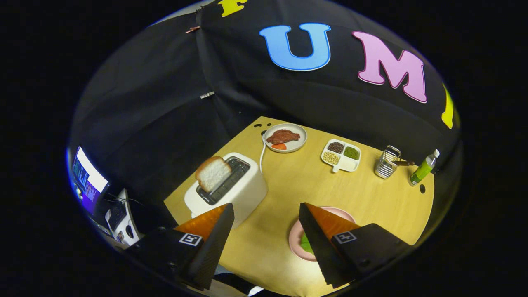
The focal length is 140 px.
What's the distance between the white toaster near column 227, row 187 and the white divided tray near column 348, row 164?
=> 44.1 cm or so.
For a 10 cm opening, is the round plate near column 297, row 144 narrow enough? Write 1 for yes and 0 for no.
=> 0
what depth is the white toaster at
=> The depth is 29.0 cm.
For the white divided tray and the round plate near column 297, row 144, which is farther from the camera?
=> It's the round plate.
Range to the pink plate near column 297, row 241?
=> Approximately 29.1 cm.
